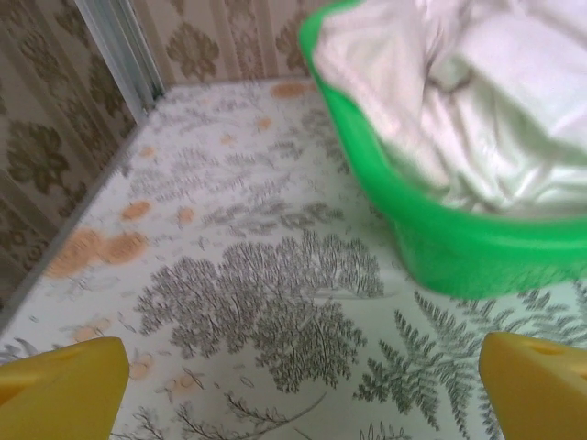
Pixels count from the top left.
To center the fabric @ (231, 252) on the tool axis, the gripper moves 4.8 cm to the left and 5.7 cm down.
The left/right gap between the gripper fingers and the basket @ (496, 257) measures 6.4 cm to the right.
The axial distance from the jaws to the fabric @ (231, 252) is 14.5 cm.
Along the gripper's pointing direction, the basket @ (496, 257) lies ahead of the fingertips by 3.1 cm.
